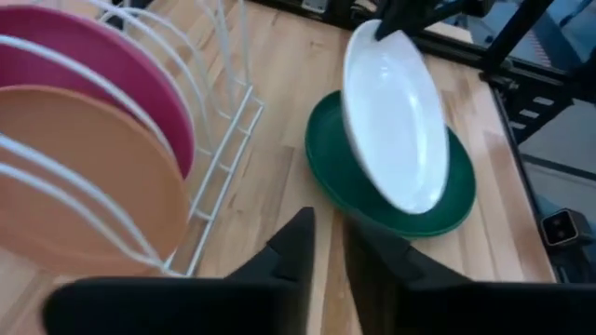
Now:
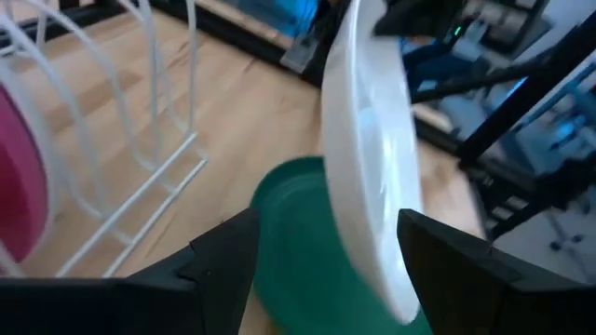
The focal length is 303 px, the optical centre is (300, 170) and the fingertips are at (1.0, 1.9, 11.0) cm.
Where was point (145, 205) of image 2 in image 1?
[234, 144]
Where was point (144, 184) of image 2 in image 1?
[230, 129]
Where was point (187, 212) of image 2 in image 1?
[260, 147]
